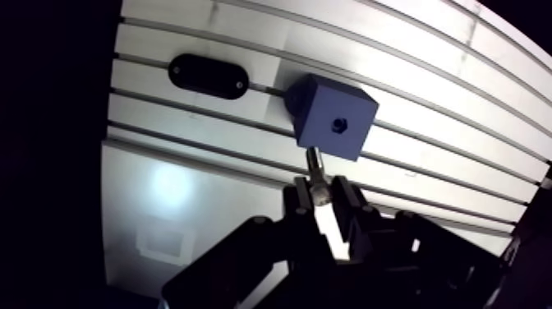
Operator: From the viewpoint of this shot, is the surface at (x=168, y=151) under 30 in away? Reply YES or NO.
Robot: YES.
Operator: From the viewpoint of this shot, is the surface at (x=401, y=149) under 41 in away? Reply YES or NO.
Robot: YES.
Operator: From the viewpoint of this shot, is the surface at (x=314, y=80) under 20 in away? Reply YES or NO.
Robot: YES.
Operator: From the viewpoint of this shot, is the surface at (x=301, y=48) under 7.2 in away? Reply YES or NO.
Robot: NO.
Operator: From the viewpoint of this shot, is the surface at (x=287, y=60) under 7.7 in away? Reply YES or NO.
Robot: NO.
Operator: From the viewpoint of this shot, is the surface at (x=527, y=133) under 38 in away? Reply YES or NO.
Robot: YES.
